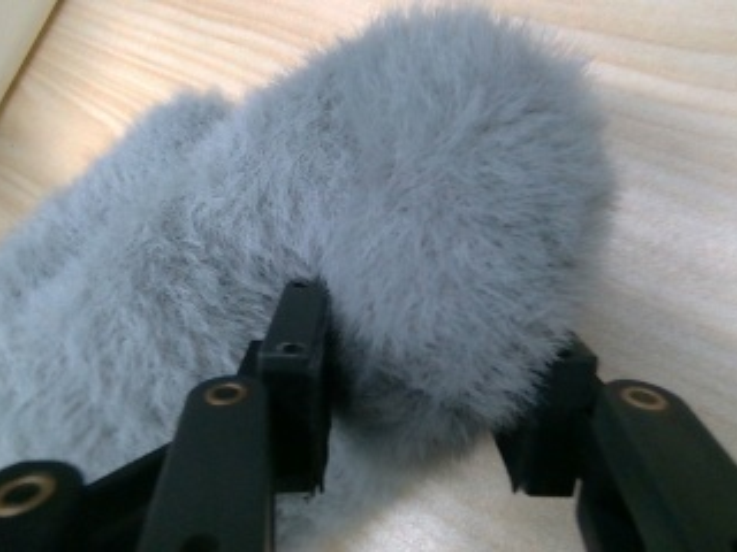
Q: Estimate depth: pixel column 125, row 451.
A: Approximately 10 centimetres
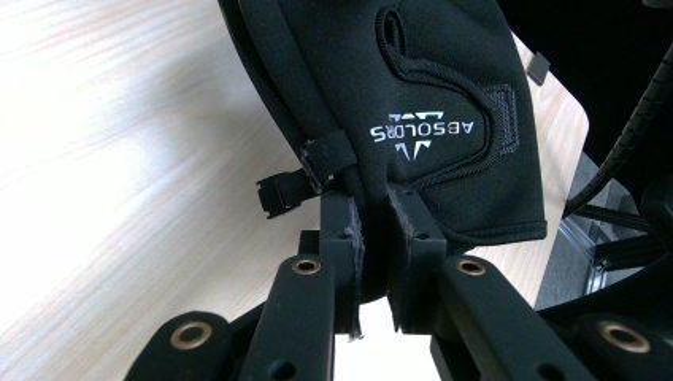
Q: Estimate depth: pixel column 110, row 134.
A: Approximately 16 centimetres
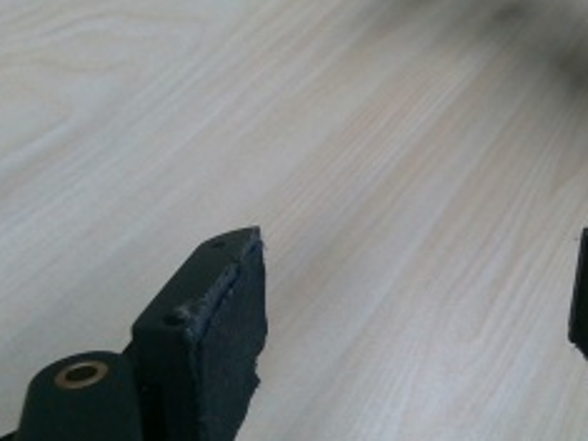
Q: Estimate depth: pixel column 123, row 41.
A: Approximately 22 centimetres
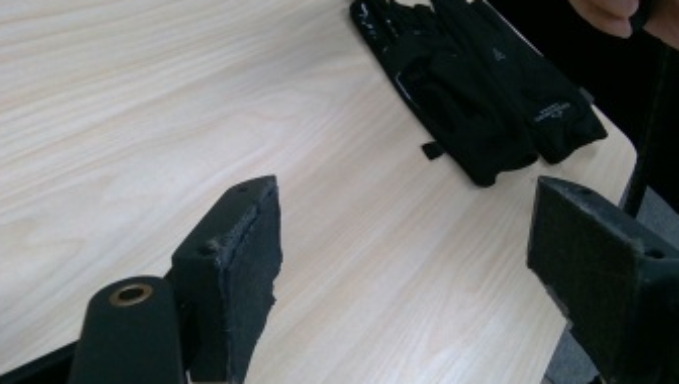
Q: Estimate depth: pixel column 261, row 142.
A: Approximately 28 centimetres
